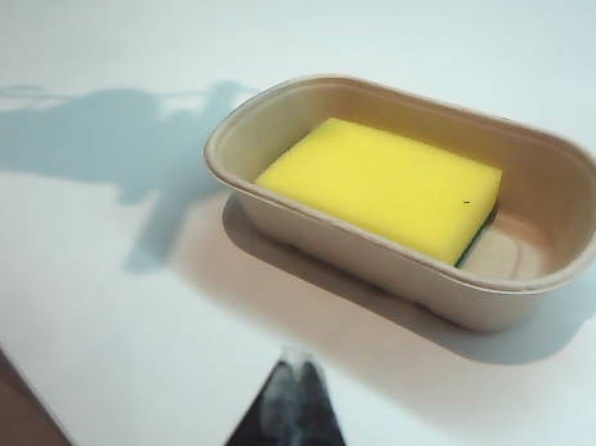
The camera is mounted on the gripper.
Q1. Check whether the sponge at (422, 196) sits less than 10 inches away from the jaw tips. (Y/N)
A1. Y.

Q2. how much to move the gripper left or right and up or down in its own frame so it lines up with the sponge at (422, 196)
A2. Right by 1.6 inches, down by 3.1 inches.

